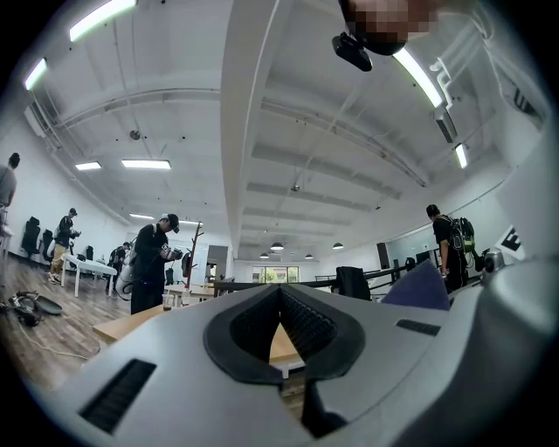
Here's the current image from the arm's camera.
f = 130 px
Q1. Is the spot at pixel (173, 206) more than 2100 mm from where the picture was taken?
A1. yes

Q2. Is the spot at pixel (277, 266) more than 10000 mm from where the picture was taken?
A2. no

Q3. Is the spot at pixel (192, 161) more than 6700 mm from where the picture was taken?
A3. no

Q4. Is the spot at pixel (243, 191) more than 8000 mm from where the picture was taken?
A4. no

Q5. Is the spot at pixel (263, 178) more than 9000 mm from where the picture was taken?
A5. no

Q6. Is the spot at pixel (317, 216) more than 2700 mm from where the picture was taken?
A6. yes

